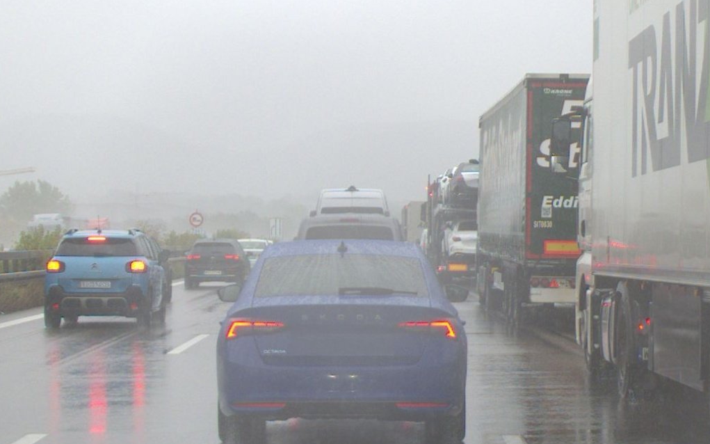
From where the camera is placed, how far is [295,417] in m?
15.7

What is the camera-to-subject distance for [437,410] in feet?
51.8

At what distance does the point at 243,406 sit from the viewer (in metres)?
15.8

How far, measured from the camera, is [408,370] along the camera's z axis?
15754 mm

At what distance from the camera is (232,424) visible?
15.7m

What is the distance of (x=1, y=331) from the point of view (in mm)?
37019

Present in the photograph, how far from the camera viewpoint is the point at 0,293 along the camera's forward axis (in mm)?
43789

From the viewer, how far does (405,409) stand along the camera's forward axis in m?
15.7

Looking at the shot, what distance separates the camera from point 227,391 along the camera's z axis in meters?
15.7
